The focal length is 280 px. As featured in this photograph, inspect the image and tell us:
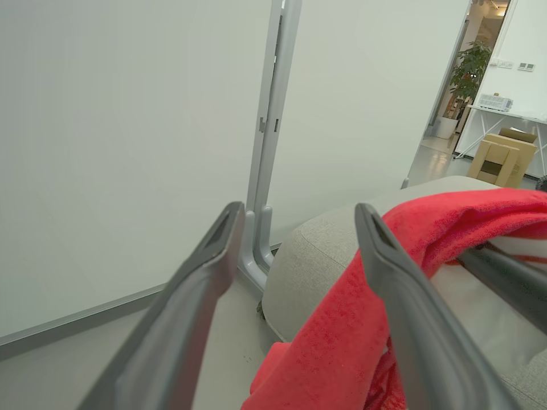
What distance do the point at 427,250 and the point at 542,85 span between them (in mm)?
4291

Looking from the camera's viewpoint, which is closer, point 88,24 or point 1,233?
point 88,24

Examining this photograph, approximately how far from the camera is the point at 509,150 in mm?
2202

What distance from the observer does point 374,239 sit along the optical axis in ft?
0.283

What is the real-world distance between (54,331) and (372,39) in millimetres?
1143

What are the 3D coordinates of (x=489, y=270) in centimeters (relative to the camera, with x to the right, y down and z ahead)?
(9.6, 2.9, 11.6)

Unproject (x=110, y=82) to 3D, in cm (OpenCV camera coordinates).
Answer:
(-27.1, -20.6, 46.9)

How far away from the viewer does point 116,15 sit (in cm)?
43.1

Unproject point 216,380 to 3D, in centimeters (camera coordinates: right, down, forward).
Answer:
(-11.8, 37.1, 60.0)

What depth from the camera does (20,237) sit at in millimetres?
484

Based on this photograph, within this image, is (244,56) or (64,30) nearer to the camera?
(64,30)

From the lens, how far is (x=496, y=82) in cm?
320.7

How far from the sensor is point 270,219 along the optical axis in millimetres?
866

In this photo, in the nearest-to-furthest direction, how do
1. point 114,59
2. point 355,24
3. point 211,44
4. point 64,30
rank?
1. point 64,30
2. point 114,59
3. point 211,44
4. point 355,24

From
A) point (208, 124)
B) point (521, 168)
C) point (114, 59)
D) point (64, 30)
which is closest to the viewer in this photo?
point (64, 30)

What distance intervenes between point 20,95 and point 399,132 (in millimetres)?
1201

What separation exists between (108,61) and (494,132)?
4.319 metres

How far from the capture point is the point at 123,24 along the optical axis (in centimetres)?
44.2

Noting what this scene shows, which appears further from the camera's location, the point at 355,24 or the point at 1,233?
the point at 355,24

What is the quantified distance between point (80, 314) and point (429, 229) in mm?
730

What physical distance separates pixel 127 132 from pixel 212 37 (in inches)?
9.74

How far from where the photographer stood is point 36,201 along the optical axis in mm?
478

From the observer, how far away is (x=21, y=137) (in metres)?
0.428
